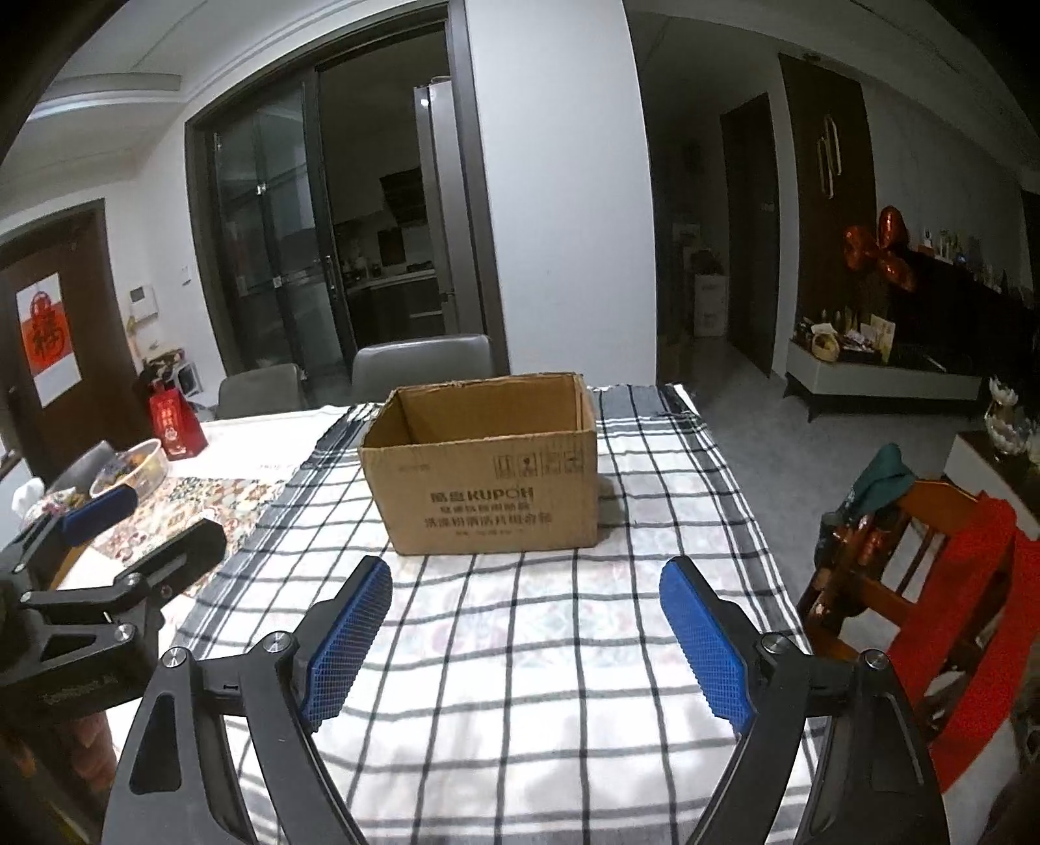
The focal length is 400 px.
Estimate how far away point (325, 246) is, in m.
1.475
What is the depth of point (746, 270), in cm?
265.5
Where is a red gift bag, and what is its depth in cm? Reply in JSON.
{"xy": [189, 438], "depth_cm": 76.7}
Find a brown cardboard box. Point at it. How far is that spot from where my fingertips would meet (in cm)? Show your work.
Where the fingertips would meet: pixel (529, 558), depth ≈ 12.9 cm
Brown cardboard box: pixel (489, 465), depth ≈ 37.7 cm
Forward = object depth - fingertip depth = 37.7 - 12.9 = 24.8 cm
Right of the fingertips ≈ -3.6 cm
Down from the fingertips ≈ -2.0 cm
Straight-line distance = √(forward² + right² + down²) = √(24.8² + (-3.6)² + (-2.0)²) = 25.1 cm
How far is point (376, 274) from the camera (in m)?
3.616
